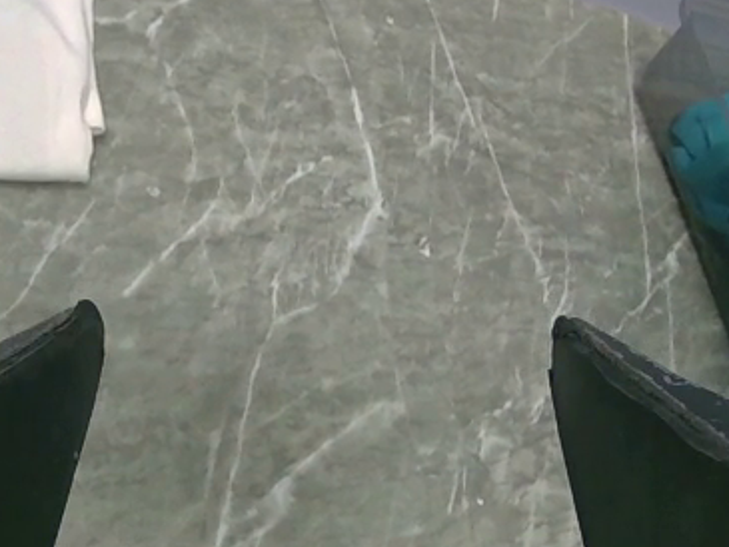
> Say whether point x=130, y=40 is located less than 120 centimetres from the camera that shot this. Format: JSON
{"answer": true}
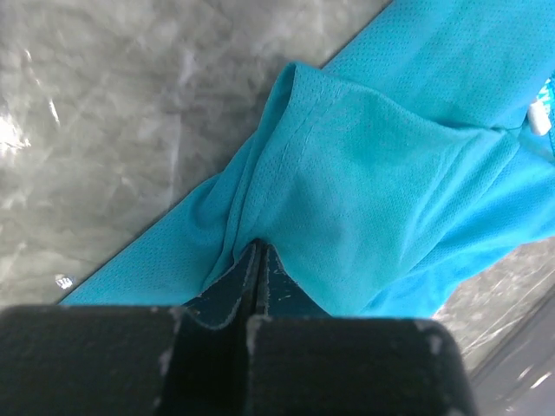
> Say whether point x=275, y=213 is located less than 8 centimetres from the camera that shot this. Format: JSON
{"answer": false}
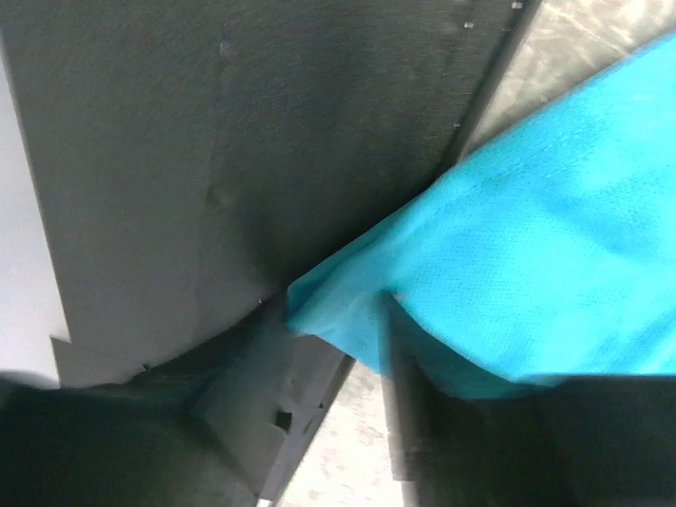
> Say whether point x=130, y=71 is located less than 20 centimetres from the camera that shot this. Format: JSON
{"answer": true}
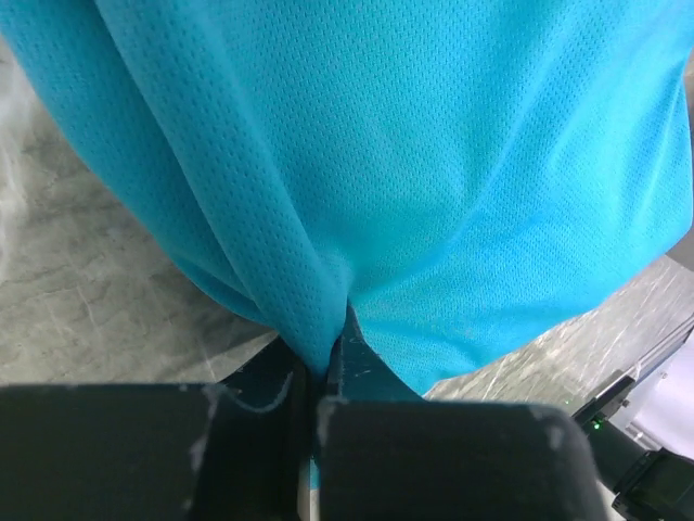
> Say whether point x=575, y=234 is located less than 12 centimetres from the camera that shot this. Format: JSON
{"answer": false}
